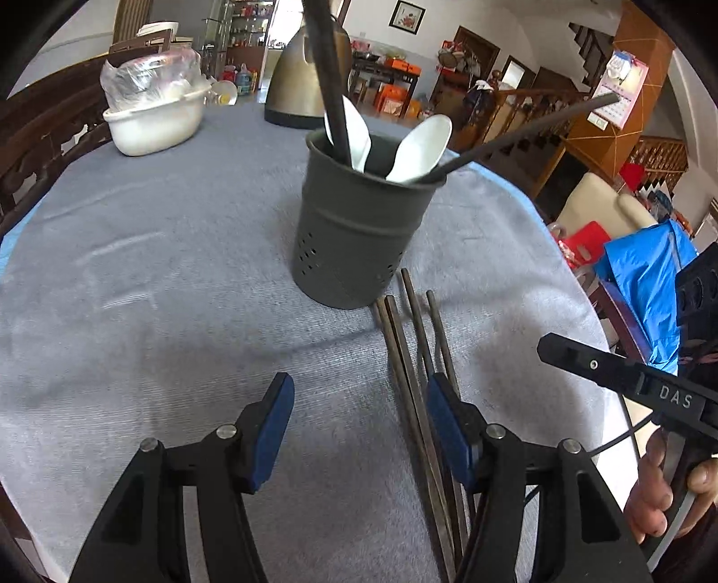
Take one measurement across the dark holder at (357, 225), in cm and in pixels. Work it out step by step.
True span ≈ 7.4 cm
Opposite edges: (300, 214), (417, 228)
Span in the image = √((417 − 300)² + (228 − 214)²) = 118 px
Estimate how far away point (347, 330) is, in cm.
19.3
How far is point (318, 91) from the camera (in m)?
0.38
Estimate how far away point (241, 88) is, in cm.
251.7
